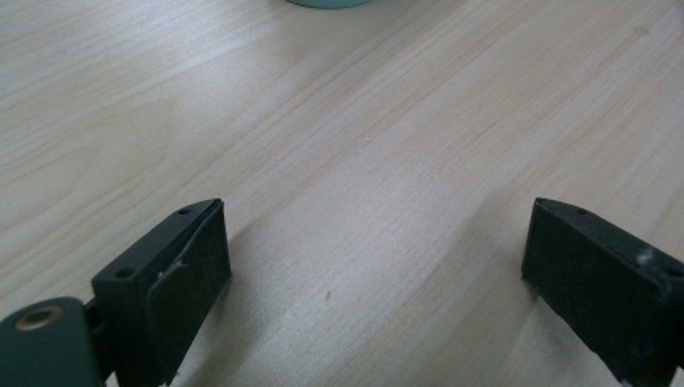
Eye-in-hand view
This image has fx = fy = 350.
**Question:** Find the distance between the surface at (607, 50) and the surface at (602, 97).
**Answer:** ~28 mm

**Question:** Find the distance between the surface at (408, 166) and the surface at (489, 360).
**Answer:** ~62 mm

**Question:** Find the distance between the surface at (571, 76) and the surface at (104, 224).
**Answer:** ~178 mm

**Question:** Estimate the distance from the camera to the surface at (607, 50).
**Answer:** Roughly 146 mm from the viewpoint.

**Question:** Between the surface at (571, 76) and the surface at (104, 224), which is nearer the lens?
**Answer:** The surface at (104, 224).

